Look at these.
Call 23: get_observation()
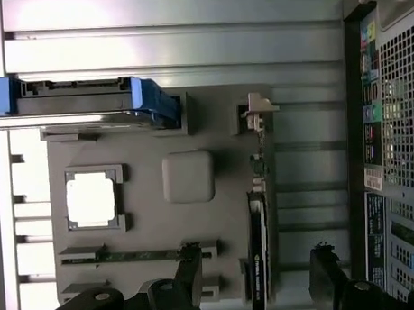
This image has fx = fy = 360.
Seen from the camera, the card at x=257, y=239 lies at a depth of 10.5 inches.
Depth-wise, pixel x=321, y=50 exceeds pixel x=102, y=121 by 5.1 inches.
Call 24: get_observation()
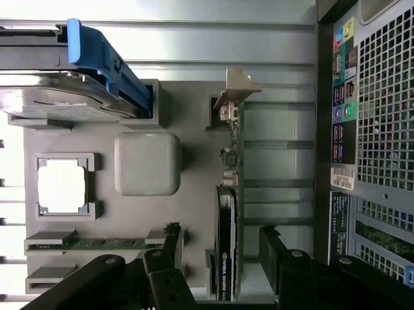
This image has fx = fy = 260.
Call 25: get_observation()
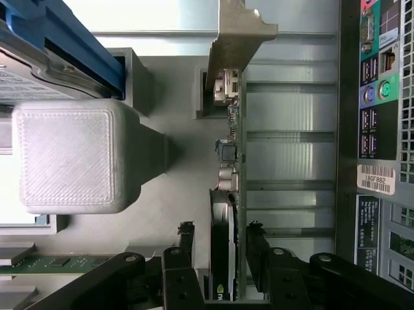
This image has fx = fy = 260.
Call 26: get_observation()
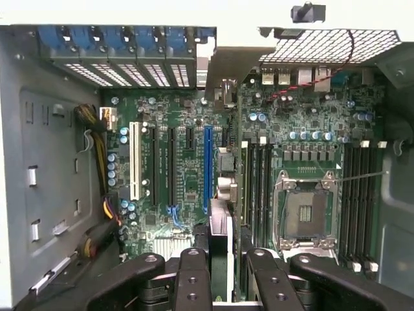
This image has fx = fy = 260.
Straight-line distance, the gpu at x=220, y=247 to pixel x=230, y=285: 0.7 inches.
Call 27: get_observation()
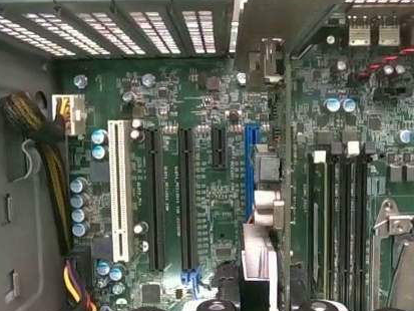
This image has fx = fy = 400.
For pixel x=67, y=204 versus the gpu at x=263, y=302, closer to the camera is the gpu at x=263, y=302.
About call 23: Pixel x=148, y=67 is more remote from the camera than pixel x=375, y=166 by 2.0 inches.
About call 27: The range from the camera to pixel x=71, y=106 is 9.0 inches.
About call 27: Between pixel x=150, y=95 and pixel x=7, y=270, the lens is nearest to pixel x=7, y=270.
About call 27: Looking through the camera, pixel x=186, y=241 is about 9.8 inches away.
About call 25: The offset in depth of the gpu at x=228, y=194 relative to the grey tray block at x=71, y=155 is 3.0 inches.
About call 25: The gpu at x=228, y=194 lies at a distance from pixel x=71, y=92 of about 4.0 inches.
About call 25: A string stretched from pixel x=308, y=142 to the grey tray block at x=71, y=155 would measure 7.3 inches.
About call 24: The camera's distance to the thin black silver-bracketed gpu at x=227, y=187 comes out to 7.4 inches.
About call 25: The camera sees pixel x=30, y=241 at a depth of 7.8 inches.
